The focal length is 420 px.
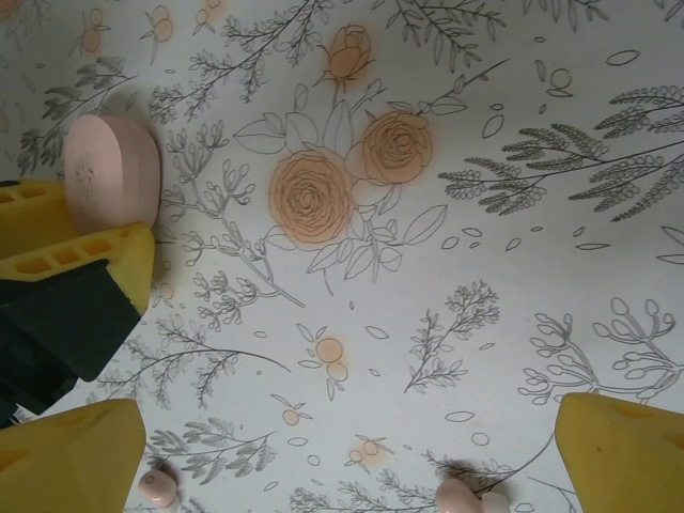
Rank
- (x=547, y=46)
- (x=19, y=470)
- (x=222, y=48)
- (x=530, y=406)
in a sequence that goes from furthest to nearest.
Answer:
(x=222, y=48) → (x=530, y=406) → (x=547, y=46) → (x=19, y=470)

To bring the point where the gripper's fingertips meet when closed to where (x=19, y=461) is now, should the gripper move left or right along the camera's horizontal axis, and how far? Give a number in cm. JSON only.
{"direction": "left", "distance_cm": 5.3}

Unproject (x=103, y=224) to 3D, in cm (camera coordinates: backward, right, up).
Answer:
(-19.1, -11.1, 1.4)

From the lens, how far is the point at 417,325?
0.163 meters

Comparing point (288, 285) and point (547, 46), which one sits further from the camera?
point (288, 285)

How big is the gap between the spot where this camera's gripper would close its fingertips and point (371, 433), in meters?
0.096

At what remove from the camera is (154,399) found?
23.3 cm

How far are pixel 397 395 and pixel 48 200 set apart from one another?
182mm

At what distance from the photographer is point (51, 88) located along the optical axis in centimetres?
22.2

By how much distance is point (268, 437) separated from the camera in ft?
0.668

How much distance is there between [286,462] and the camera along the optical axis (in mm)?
202

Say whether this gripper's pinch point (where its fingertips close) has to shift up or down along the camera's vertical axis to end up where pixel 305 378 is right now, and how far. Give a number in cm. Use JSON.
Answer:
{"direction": "down", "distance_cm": 2.0}

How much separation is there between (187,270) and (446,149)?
135 mm

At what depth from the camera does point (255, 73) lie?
171 mm

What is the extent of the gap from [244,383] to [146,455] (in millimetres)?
97

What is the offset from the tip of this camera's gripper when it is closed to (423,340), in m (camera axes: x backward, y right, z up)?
(-0.069, 0.029, 0.003)

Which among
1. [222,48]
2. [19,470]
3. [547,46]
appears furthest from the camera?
[222,48]

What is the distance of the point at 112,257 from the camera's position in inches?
6.55

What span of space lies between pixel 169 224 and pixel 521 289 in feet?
0.532

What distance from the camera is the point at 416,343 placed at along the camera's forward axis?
16.4 centimetres

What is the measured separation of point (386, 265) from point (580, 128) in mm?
80

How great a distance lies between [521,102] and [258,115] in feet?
0.335

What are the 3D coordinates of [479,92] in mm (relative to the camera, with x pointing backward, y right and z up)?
(-139, 45, 55)

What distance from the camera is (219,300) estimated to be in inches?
7.90

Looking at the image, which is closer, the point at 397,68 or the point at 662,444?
the point at 662,444

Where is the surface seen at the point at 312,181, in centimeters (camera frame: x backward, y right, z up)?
(-17.0, -1.3, 3.0)

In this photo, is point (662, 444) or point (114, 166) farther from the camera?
point (114, 166)
